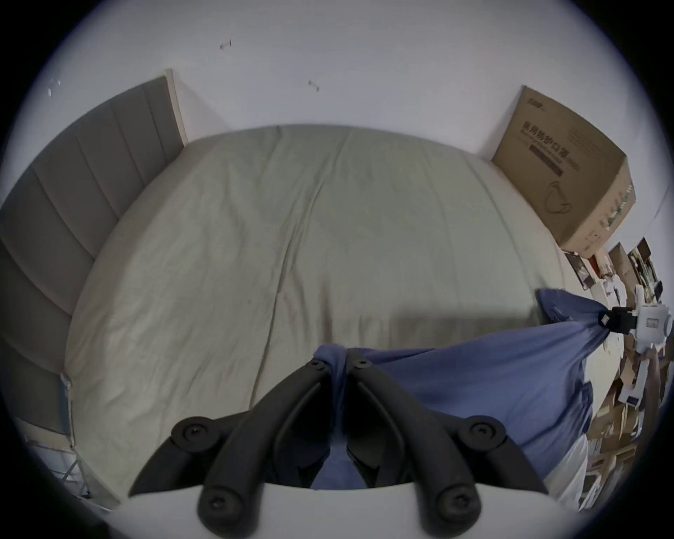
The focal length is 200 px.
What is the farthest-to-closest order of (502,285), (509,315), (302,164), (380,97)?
(380,97) → (302,164) → (502,285) → (509,315)

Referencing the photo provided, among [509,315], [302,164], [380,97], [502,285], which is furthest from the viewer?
[380,97]

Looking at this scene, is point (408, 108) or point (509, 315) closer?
point (509, 315)

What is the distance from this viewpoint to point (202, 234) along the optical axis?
12.00 inches

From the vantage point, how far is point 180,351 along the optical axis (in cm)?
19.7

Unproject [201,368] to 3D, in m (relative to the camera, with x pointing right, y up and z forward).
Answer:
(-0.169, -0.123, 0.191)

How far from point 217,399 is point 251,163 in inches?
20.40

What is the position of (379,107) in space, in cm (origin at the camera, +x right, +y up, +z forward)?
(16.6, 64.2, 60.3)

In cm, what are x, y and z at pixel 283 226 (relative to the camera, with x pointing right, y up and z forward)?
(-9.1, 7.5, 32.4)

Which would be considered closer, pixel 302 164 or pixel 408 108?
pixel 302 164

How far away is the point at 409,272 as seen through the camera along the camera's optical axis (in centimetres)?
29.2

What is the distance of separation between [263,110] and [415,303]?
852 mm

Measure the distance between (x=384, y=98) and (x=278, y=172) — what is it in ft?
1.840

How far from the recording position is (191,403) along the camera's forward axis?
0.164m

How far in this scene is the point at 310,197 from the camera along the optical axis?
37.0cm

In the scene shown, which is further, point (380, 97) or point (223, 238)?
point (380, 97)

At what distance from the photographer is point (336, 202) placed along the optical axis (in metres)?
0.367

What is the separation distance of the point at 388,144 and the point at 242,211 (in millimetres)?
529

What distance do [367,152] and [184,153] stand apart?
0.679m

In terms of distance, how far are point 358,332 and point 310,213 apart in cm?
22.0

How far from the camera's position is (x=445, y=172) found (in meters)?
0.511

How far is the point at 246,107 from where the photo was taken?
1.851 feet

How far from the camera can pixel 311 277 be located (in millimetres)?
274
